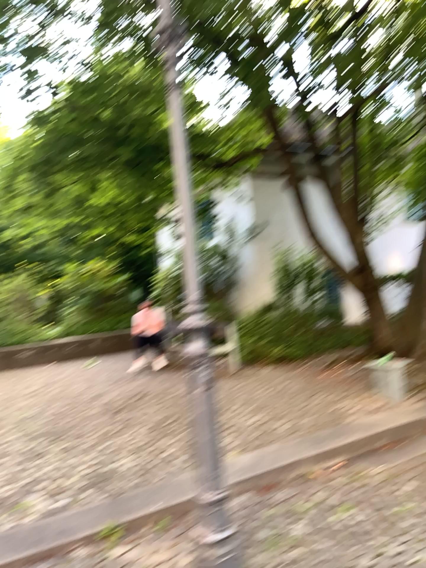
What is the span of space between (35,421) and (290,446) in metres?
2.72

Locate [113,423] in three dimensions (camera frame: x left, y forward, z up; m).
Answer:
(0.98, 4.70, -1.44)

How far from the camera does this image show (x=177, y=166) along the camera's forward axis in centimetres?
212

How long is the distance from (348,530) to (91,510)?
1525mm

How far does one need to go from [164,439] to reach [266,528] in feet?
5.24

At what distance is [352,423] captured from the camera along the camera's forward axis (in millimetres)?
4422

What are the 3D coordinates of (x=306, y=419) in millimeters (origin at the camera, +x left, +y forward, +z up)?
(-908, 4582, -1365)

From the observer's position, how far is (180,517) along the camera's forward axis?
2.88 metres

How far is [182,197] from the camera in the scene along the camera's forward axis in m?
2.19

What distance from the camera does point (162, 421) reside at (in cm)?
466

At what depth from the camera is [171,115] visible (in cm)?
214

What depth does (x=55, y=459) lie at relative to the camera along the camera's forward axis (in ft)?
12.5

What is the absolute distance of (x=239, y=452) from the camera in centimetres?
380

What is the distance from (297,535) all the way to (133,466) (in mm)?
1423

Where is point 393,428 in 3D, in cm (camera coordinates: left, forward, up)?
(-169, 444, -141)

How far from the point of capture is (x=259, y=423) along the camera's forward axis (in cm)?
450
